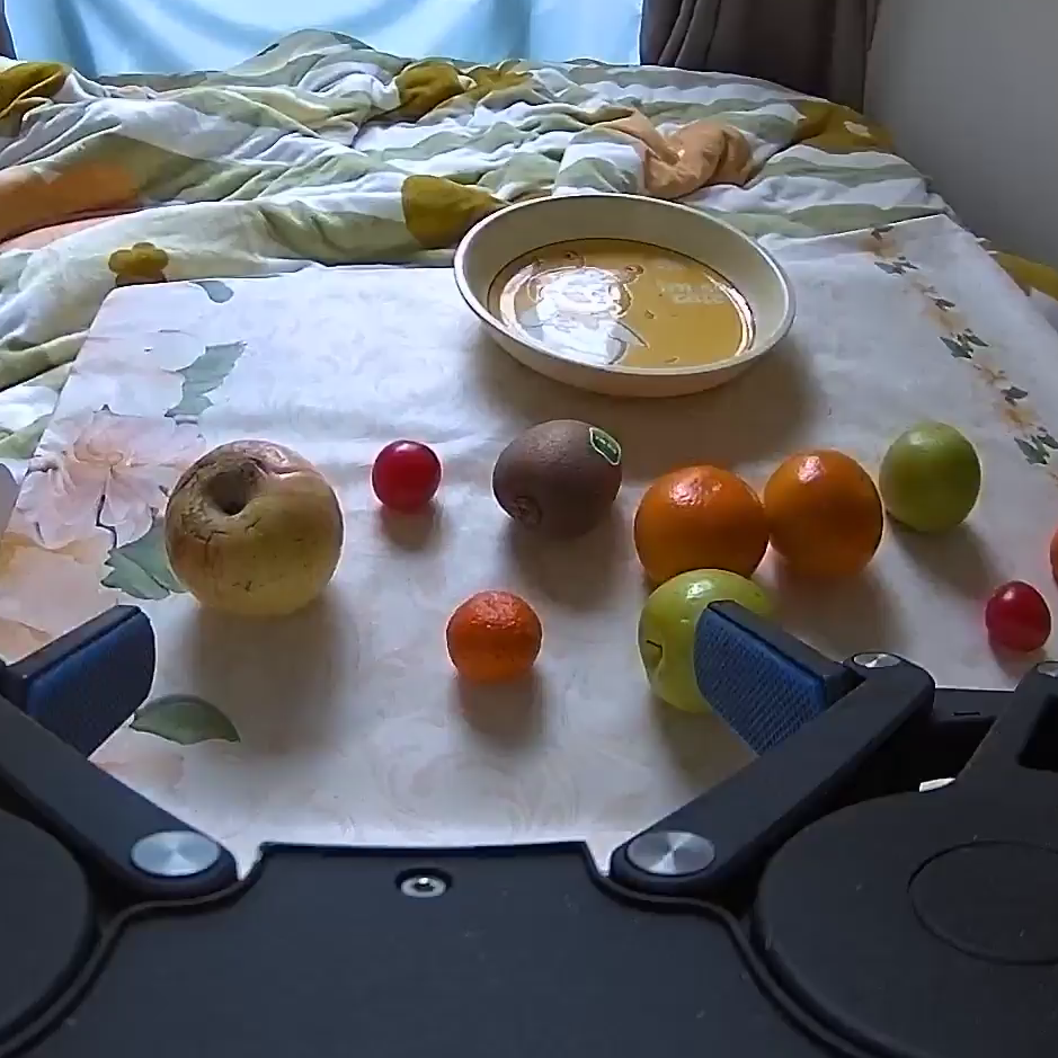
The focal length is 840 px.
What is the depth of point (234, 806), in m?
0.270
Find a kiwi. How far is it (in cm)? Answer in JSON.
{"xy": [558, 476], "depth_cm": 34.2}
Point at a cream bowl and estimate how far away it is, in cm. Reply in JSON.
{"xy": [533, 225], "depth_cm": 52.7}
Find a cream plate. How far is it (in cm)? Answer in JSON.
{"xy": [607, 292], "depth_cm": 49.5}
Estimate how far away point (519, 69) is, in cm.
128.1
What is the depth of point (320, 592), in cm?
32.4
